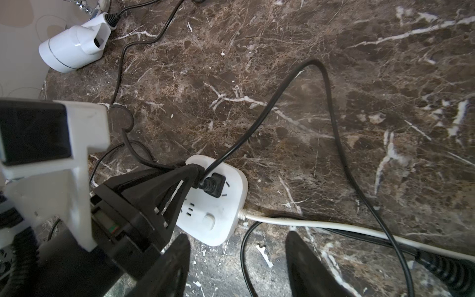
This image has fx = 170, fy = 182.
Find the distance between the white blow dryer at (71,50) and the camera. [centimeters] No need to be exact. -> approximately 36 cm
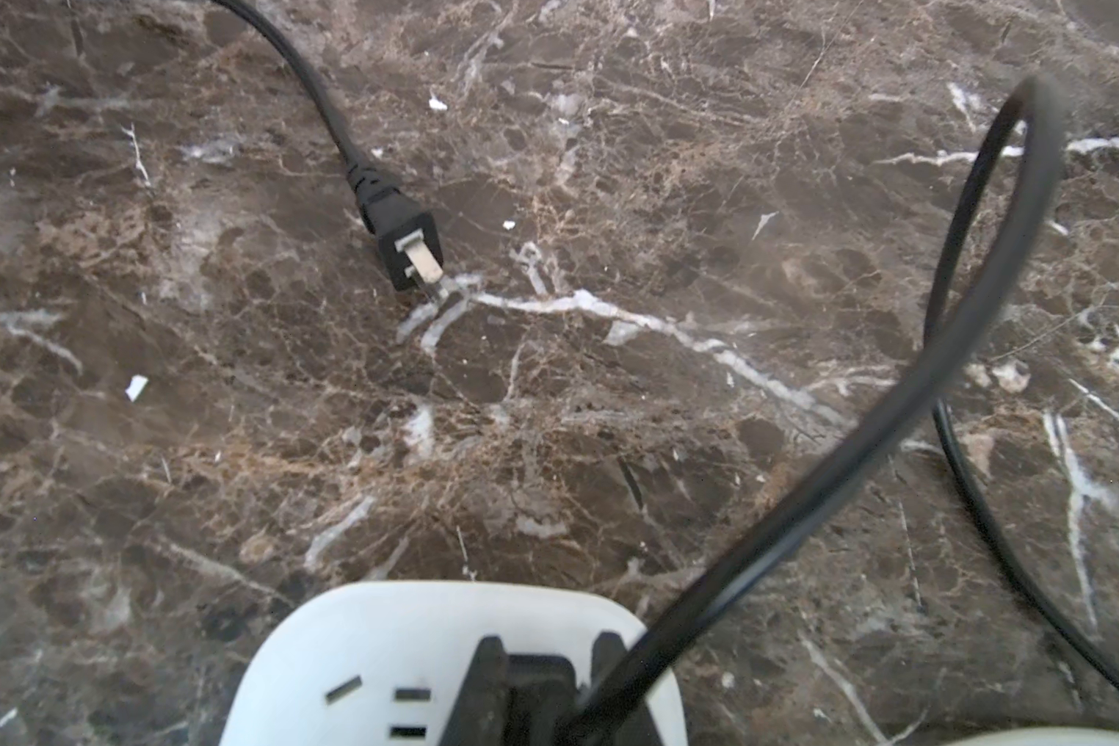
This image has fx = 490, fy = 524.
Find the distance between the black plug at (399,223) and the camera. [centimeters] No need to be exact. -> approximately 15 cm
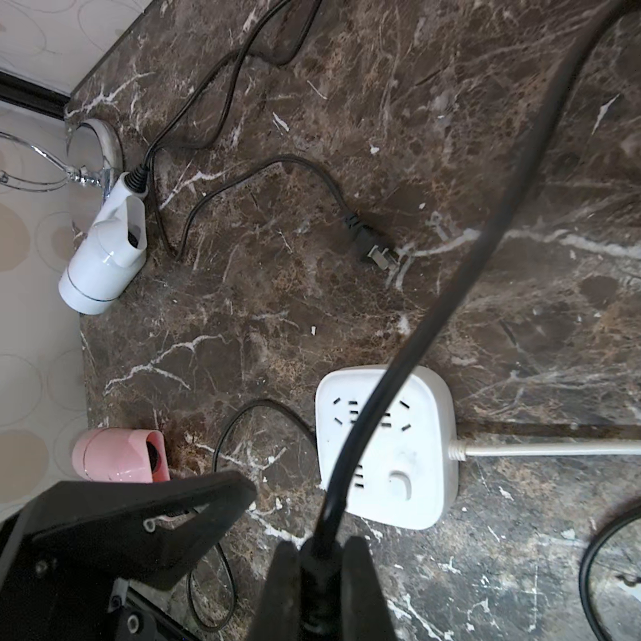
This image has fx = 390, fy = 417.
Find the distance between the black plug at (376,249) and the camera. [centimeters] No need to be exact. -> approximately 26 cm
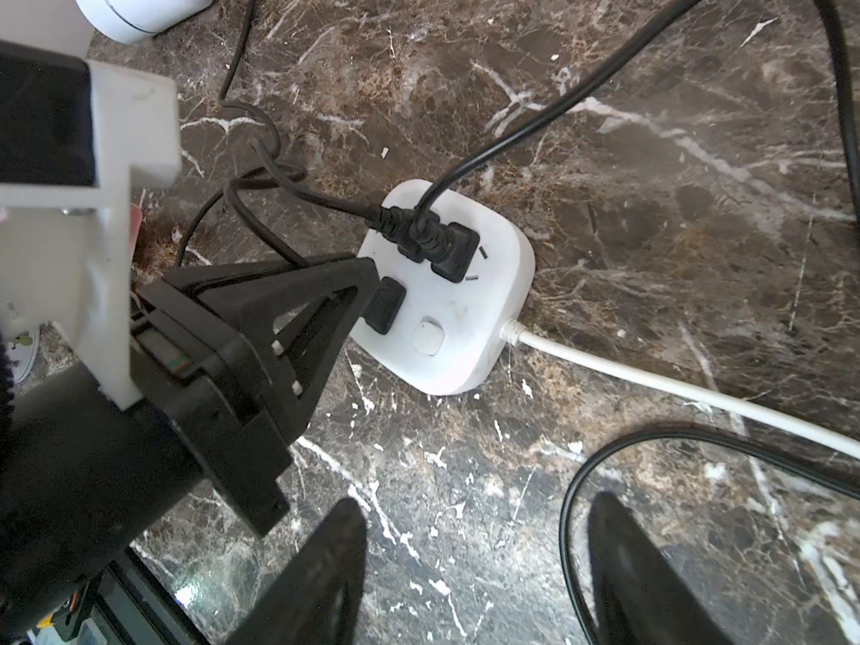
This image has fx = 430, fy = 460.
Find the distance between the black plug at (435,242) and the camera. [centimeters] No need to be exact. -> approximately 21 cm
